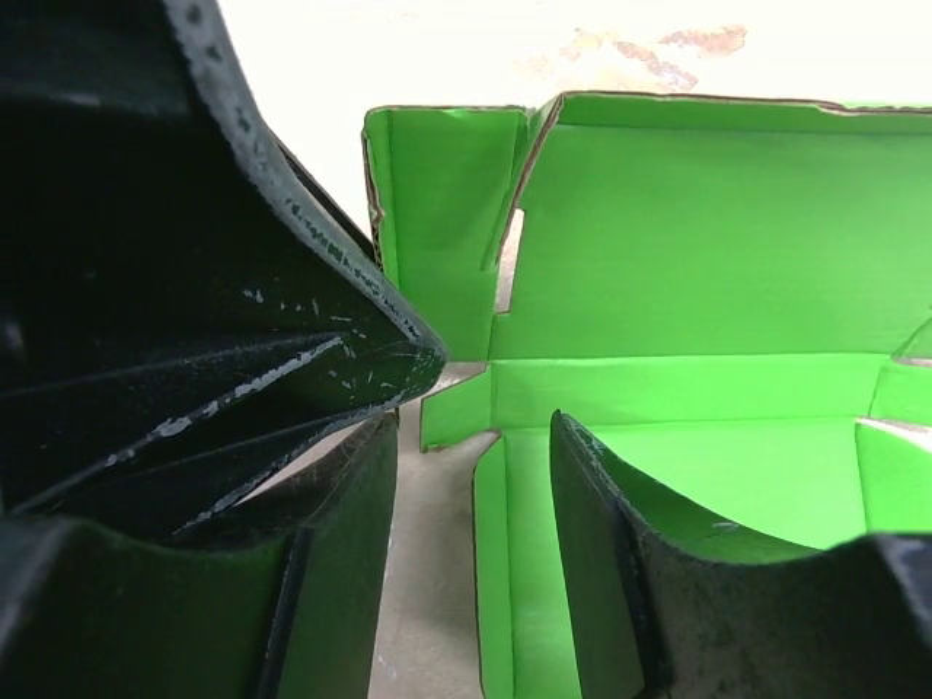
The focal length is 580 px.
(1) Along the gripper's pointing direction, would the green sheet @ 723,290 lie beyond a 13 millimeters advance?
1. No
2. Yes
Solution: 2. Yes
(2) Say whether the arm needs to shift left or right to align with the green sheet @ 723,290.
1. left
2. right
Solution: 2. right
